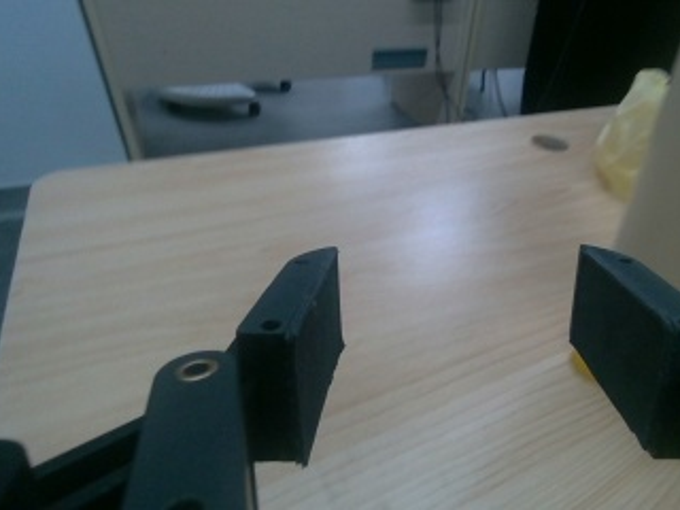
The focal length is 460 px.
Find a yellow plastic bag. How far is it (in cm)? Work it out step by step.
Location: (623, 139)
Edge pixels: (608, 185), (649, 71)
Size in pixels = √((649 - 608)² + (185 - 71)²) = 121 px
Physical size ≈ 13.8 cm
Depth = focal length · physical size / size in pixels = 460 · 13.8 / 121 = 52.5 cm
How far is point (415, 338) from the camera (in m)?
0.31
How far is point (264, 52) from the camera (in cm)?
137.8
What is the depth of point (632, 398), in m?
0.08
